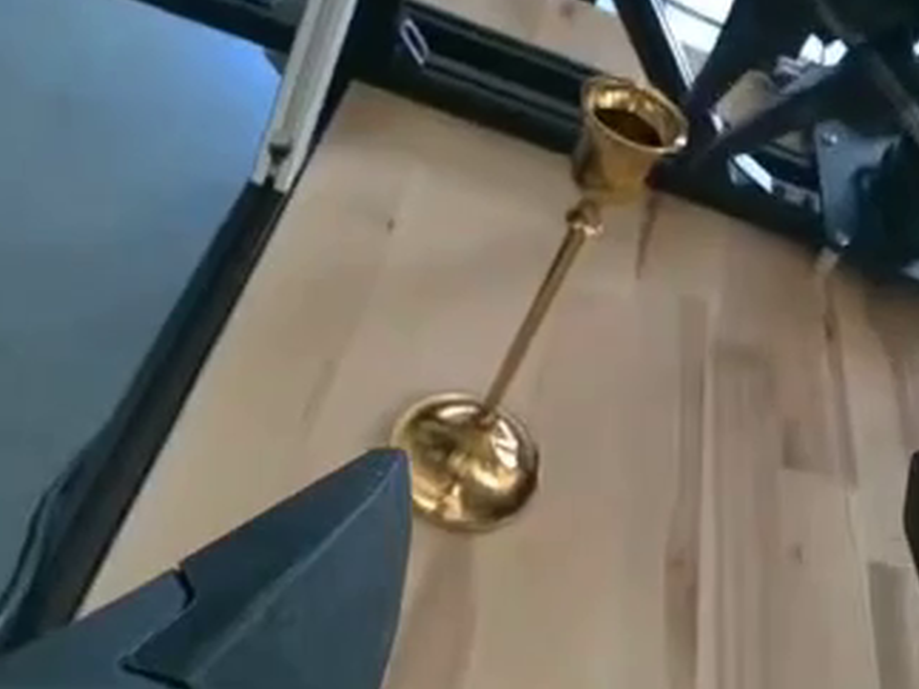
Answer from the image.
Is the brass candle holder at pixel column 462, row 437 less than 60 cm away from the gripper tips or not? Return a boolean.
Answer:
True
